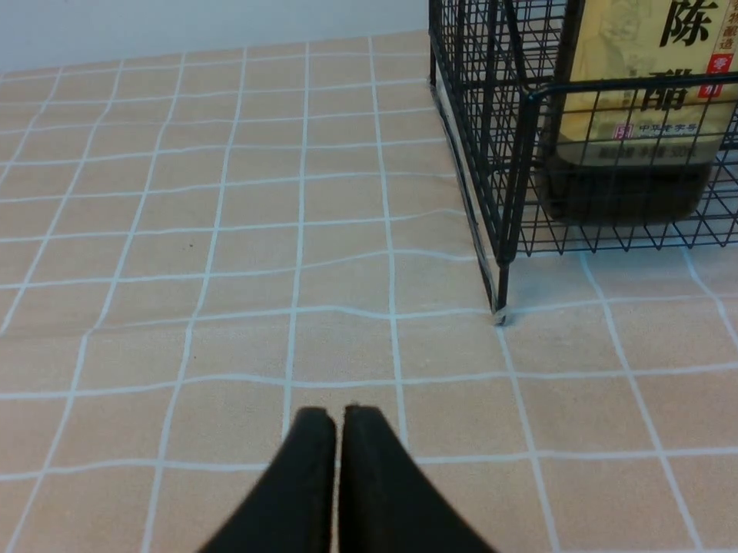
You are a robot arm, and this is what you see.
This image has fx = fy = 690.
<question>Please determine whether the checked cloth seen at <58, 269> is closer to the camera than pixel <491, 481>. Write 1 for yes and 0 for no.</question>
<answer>0</answer>
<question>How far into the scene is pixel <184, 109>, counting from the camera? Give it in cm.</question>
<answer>48.7 centimeters</answer>
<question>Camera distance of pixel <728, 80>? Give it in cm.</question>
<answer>26.2 centimeters</answer>
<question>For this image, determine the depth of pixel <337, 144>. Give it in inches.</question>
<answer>17.7 inches</answer>
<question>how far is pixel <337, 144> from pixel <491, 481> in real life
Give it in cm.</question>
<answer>25.6 centimeters</answer>
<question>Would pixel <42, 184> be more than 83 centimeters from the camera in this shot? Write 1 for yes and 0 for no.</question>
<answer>0</answer>
